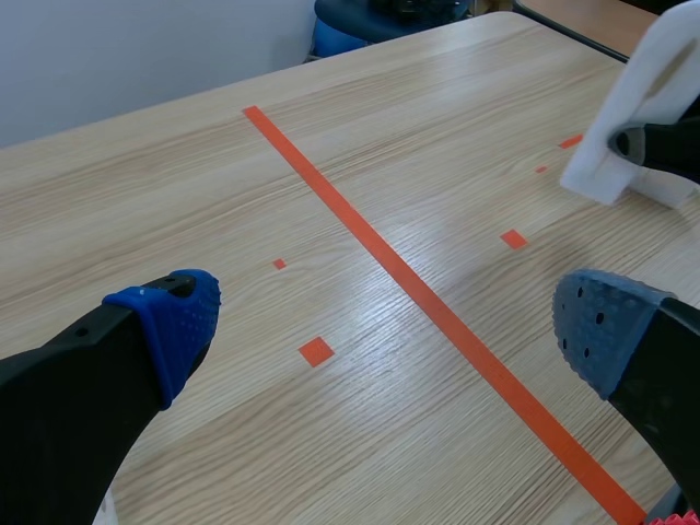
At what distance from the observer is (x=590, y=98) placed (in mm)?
530

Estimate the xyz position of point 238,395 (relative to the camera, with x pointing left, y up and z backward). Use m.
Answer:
(0.079, -0.086, -0.295)

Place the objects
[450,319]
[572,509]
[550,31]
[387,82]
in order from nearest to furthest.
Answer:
[572,509] < [450,319] < [387,82] < [550,31]

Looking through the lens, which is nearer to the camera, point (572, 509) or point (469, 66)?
point (572, 509)

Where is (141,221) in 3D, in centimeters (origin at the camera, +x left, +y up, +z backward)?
(18.8, 4.3, -38.0)

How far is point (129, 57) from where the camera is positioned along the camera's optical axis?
1.10m

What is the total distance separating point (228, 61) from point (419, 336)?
1.32 meters

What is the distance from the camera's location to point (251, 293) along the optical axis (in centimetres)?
34.3

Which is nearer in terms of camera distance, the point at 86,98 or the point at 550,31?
the point at 550,31

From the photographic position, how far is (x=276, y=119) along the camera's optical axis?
1.548 ft

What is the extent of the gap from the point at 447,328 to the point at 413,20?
4.804 feet

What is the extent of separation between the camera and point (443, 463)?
0.28 meters

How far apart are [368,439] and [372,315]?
9.3cm

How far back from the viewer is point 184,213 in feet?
1.27

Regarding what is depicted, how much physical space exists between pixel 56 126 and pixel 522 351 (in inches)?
47.15

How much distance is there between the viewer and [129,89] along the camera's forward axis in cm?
114.2

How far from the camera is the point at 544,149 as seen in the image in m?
0.47
